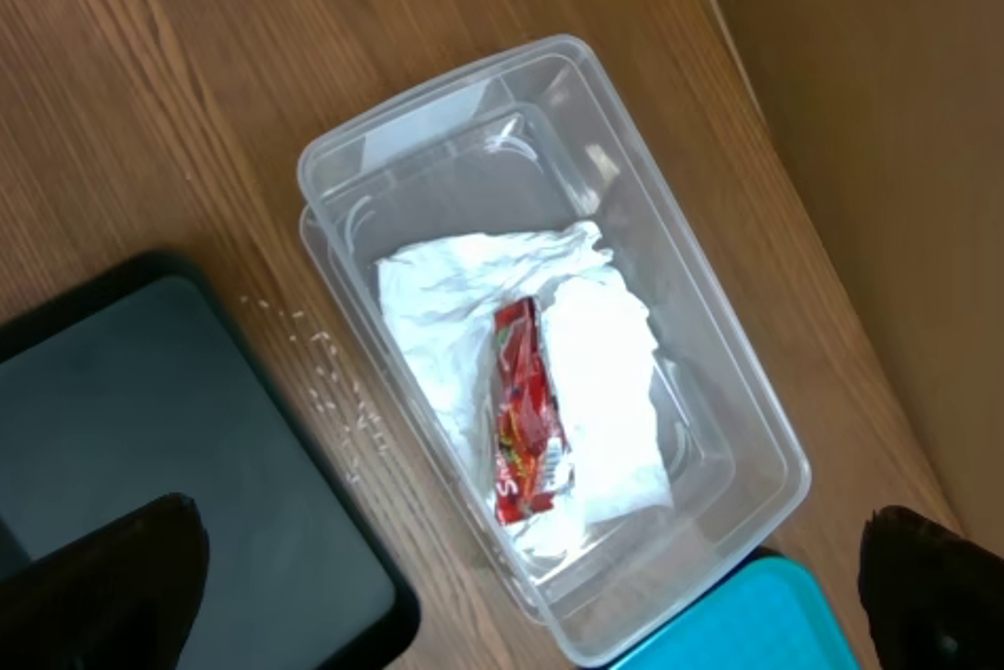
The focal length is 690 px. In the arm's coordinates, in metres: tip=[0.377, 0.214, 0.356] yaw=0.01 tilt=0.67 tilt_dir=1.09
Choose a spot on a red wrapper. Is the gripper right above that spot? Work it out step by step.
Red wrapper: pixel (531, 440)
Where the gripper would land: (334, 407)
Error right in the image ≈ 0.111 m
Error up in the image ≈ -0.017 m
Image right, in the arm's axes = (cos(yaw), sin(yaw)) = (cos(0.01), sin(0.01)) = (1.000, 0.010)
Image up, in the arm's axes = (-sin(yaw), cos(yaw)) = (-0.010, 1.000)
Move = error right * image right + error up * image up = 0.111 * (1.000, 0.010) + (-0.017) * (-0.010, 1.000) = (0.111, -0.016) m
New position = tip + move = (0.377, 0.214) + (0.111, -0.016) = (0.488, 0.198) m
Length of the move = sqrt(0.111^2 + (-0.016)^2) = 0.112 m
Lined up (within 0.02 m)? 0.112 >= 0.02, so no
